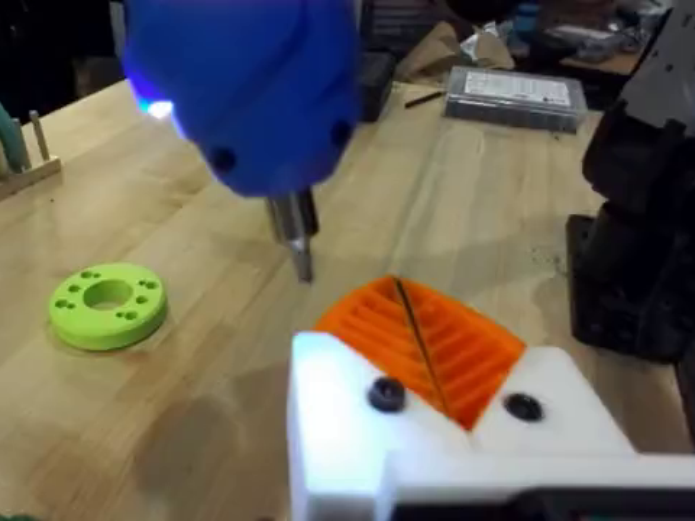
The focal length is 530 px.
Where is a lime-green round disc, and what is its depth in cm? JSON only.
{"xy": [109, 298], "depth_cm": 43.3}
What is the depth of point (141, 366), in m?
0.382
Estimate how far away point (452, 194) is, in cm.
60.6
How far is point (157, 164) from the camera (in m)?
0.649
